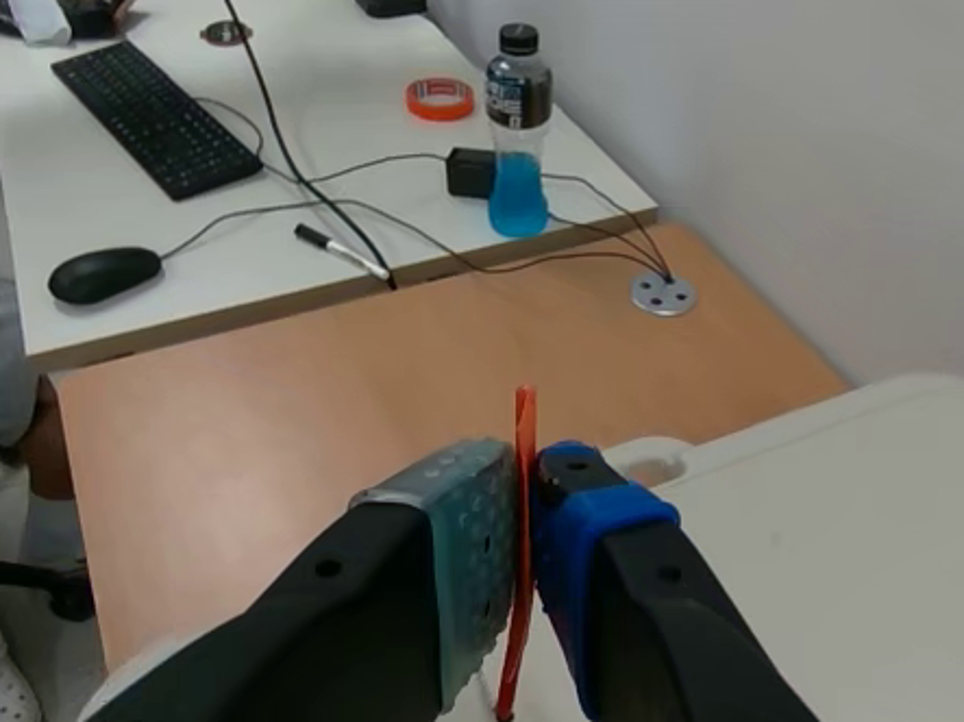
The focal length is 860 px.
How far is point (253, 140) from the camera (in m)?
1.071
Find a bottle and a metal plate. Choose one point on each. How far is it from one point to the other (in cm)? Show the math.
Bottle: pixel (518, 79), depth ~ 83.9 cm
Metal plate: pixel (660, 296), depth ~ 93.2 cm
Offset in the image plane ~ 24.7 cm
Depth offset = 93.2 - 83.9 = 9.3 cm
Total distance = sqrt(offset in the image plane**2 + depth offset**2) = sqrt(24.7**2 + 9.3**2) = 26.4 cm
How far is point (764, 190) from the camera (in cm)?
88.9
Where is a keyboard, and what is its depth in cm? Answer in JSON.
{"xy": [181, 144], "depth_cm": 102.2}
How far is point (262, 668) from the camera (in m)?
0.072
